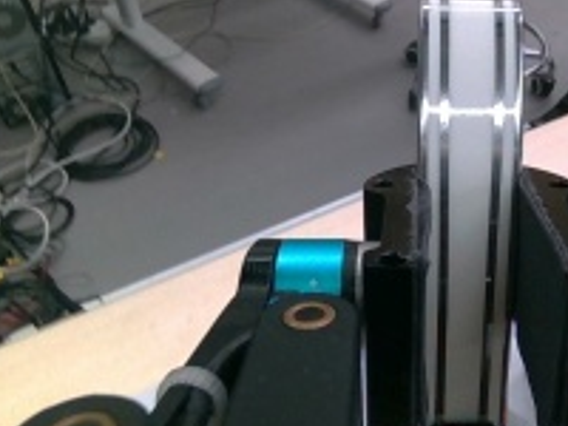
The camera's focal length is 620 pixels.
Looking through the camera, the white striped strip at 467,134 is about nine centimetres away.
The direct distance between the white striped strip at 467,134 and point 543,69 works out to one hundred fifty-four centimetres.
The camera is separated from point 543,319 by eight centimetres.
